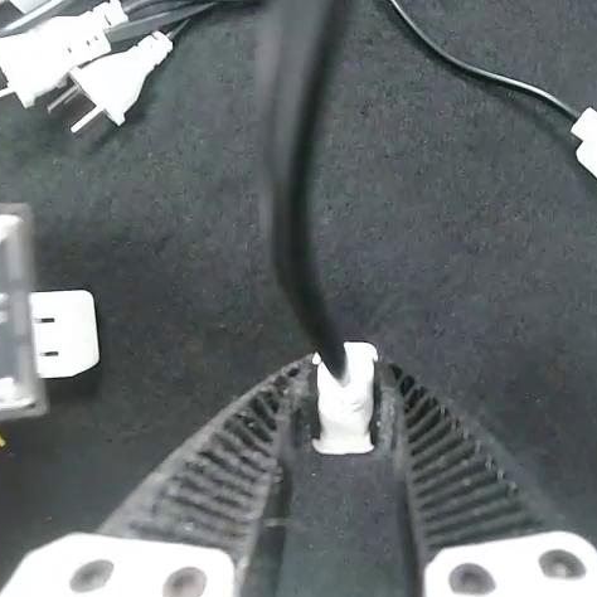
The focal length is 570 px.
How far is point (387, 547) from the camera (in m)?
0.220
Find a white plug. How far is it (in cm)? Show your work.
Location: (344, 423)
Endpoints: (319, 398), (373, 398)
Apparent size = 373 − 319 = 54 px
Real size ≈ 1.2 cm
Distance from the camera = focal length × real size ÷ apparent size = 570 × 1.2 ÷ 54 = 12.7 cm
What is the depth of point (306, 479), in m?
0.220
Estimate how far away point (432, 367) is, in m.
0.226
